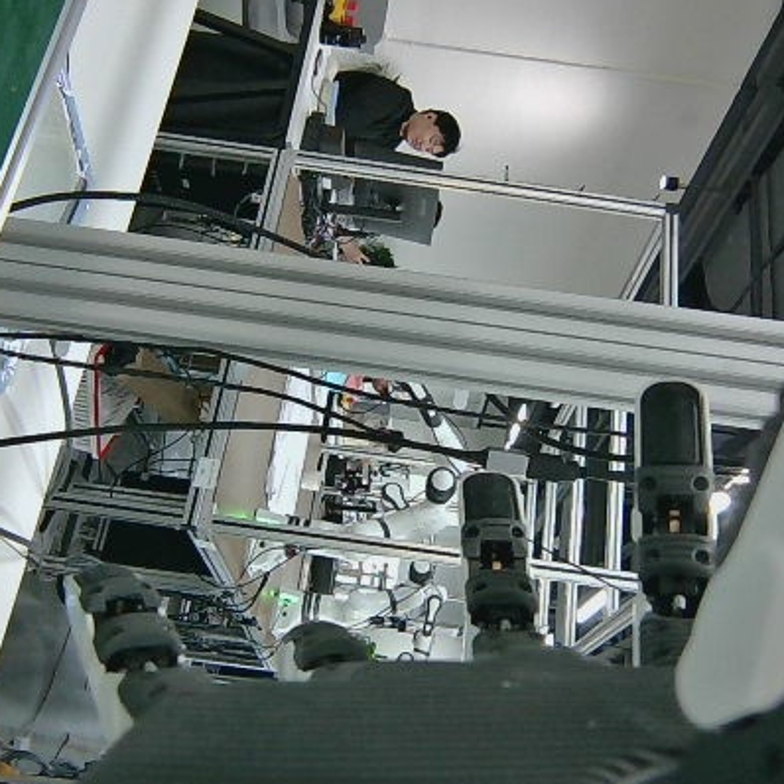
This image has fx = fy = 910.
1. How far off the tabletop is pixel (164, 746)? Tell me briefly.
It's 6.0 inches up.
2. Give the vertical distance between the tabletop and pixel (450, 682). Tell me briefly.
It's 7.5 inches up.
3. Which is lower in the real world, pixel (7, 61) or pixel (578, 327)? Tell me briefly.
Pixel (7, 61) is lower.
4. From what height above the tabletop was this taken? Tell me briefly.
The camera is at 6.9 inches.
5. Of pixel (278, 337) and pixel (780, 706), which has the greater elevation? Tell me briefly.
Pixel (780, 706) is higher.
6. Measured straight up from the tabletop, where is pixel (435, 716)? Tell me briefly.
It's 7.4 inches up.
